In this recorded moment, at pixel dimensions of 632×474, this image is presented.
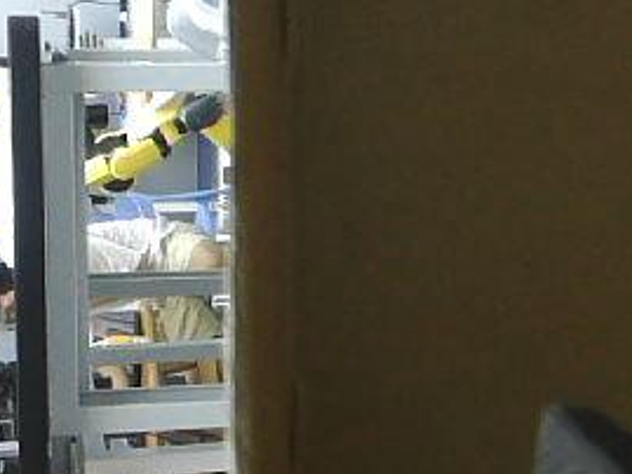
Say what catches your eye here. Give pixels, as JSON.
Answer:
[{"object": "brown board", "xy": [607, 48]}]

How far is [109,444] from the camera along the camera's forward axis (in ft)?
7.089

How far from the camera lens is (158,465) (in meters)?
2.138

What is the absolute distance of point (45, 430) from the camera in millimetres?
1881

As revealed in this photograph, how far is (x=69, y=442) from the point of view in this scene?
6.564ft
